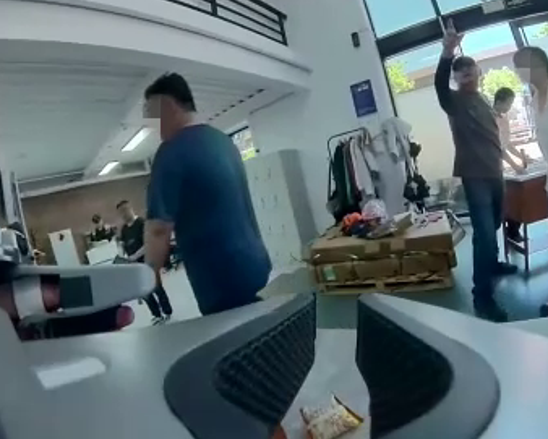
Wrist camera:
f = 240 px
| farther object (the spot at pixel x=513, y=237 | the spot at pixel x=428, y=78) | the spot at pixel x=428, y=78 |
| the spot at pixel x=240, y=67 depth from viewpoint | 2.20 m |
| viewer distance to the spot at pixel x=226, y=57 | 2.07 m |
| spatial distance the spot at pixel x=391, y=166 to the spot at pixel x=428, y=78 | 1.29 m |
| the spot at pixel x=454, y=195 z-depth | 2.65 m |
